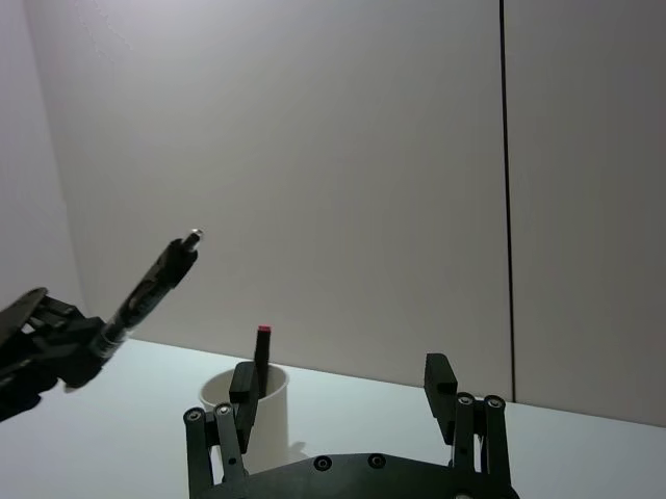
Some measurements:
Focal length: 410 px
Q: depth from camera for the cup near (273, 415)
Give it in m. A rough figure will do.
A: 0.38 m or so.
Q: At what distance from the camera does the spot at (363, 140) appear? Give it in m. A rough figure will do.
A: It's roughly 0.56 m from the lens.
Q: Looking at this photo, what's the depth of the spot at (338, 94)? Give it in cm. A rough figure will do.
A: Depth: 56 cm.
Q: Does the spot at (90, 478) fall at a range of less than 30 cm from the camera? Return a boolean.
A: False
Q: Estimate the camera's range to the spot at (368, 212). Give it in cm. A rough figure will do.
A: It's about 58 cm away.
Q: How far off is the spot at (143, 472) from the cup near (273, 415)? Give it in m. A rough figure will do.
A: Approximately 0.22 m.
